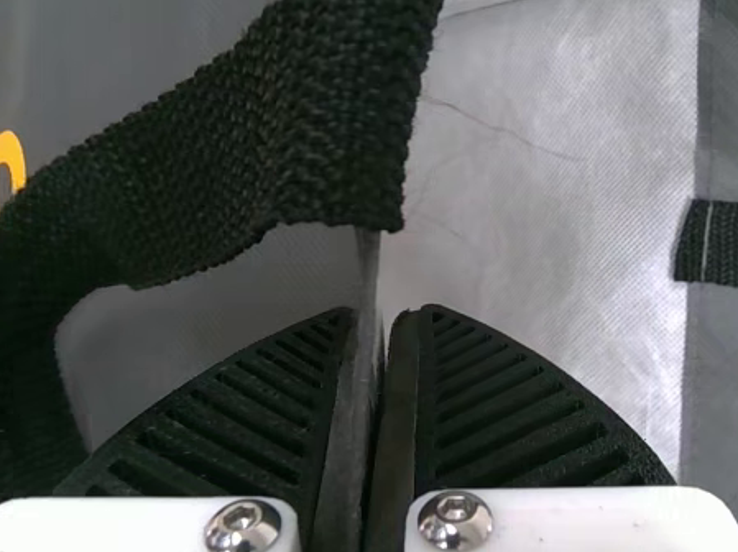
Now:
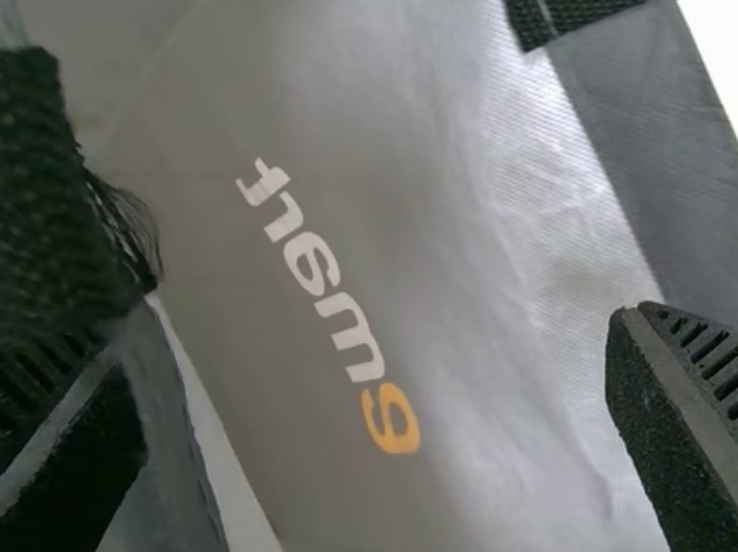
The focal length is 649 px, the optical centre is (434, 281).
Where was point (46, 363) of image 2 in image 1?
on the gripper
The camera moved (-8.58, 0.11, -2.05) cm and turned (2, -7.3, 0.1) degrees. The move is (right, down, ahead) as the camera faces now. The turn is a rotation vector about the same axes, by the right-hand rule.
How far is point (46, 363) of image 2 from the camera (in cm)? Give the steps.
In image 1: it moves with the camera, so can't triangulate
Depth ≈ 9.2 cm
